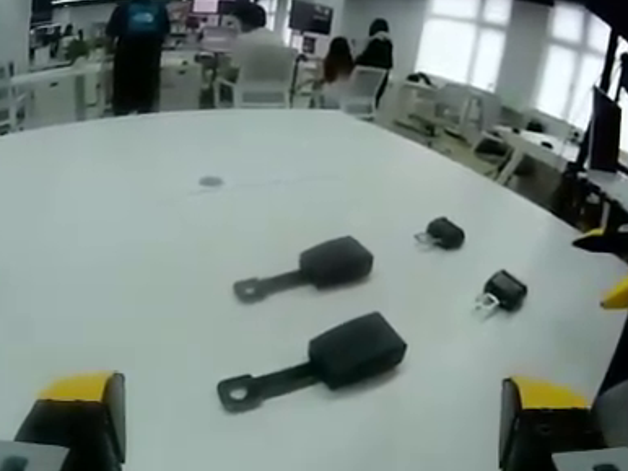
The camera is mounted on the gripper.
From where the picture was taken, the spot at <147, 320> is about 28.5 cm away.
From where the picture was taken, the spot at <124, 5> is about 191.8 cm away.
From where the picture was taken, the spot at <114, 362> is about 23.7 cm away.
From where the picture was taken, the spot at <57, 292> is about 28.1 cm away.
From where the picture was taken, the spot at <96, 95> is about 228.9 cm away.
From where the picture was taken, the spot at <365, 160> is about 77.6 cm away.
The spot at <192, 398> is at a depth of 23.0 cm.
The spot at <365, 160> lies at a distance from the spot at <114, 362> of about 67.0 cm.
